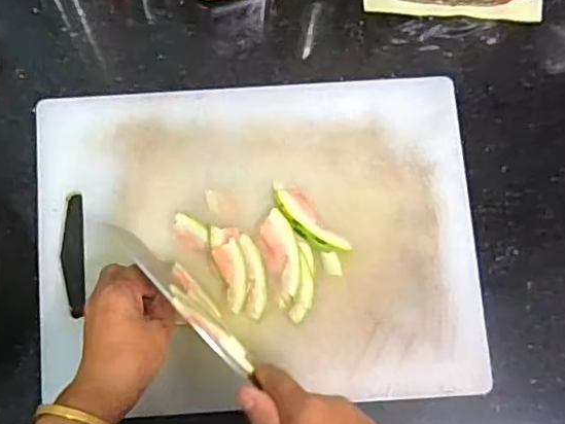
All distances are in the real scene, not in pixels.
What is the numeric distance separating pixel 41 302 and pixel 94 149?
14.6 cm

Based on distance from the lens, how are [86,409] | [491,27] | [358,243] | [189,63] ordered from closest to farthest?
[86,409] → [358,243] → [189,63] → [491,27]

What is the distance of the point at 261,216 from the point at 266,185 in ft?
0.095

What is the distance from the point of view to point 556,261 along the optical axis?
1.953 feet

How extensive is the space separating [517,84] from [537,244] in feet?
0.517

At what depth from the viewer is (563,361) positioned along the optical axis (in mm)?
571

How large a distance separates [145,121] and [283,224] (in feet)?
0.521

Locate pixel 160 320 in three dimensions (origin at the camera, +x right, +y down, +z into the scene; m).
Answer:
(-0.093, 0.082, 0.453)

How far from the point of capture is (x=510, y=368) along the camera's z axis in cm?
56.5

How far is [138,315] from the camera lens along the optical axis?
436mm

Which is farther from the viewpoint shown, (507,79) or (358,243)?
(507,79)

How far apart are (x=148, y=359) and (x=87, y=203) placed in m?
0.186

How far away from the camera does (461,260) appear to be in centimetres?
57.0

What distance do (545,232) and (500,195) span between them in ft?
0.174

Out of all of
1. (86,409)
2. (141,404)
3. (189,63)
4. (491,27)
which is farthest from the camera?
(491,27)

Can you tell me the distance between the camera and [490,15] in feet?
2.179

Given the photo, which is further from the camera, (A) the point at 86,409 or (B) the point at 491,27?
(B) the point at 491,27

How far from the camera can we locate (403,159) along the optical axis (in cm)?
58.6

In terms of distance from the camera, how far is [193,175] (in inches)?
22.09

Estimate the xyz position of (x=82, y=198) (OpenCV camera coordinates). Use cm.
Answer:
(-18.2, -1.2, 55.0)

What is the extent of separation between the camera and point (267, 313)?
0.534m

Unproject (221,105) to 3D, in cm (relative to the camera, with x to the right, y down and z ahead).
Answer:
(-5.8, -9.6, 57.7)
